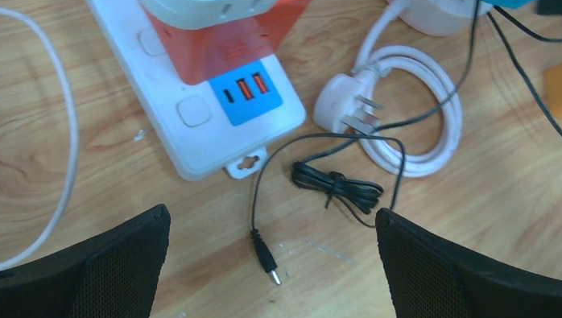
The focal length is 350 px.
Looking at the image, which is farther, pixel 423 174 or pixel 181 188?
pixel 423 174

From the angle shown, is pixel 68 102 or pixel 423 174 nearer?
pixel 68 102

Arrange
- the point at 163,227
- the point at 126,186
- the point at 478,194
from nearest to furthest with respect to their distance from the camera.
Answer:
the point at 163,227 → the point at 126,186 → the point at 478,194

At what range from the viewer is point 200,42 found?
14.1cm

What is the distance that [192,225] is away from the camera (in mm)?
198

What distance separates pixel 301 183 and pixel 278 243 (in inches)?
1.59

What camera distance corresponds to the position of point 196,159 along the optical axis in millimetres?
176

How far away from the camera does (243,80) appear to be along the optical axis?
0.639ft

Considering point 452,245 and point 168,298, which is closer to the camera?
point 452,245

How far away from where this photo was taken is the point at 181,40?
15.1 cm

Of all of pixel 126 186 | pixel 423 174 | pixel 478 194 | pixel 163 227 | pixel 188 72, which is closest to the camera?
pixel 163 227

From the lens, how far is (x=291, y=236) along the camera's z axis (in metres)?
0.217

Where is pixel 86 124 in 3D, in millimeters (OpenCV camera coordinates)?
(-108, -19, 189)

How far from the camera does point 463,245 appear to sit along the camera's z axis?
0.859 ft

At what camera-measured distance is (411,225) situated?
0.120 meters

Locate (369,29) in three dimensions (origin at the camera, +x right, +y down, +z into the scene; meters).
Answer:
(0.067, -0.099, 0.271)

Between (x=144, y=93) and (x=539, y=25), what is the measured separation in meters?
0.376

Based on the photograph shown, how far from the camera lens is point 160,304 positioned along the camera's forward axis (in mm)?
183

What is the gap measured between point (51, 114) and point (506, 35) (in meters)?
0.371

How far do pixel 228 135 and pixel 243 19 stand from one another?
0.065 metres

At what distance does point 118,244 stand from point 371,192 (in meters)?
0.163

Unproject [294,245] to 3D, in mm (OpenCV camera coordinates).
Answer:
(8, 54, 216)

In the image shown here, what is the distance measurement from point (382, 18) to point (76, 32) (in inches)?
8.03
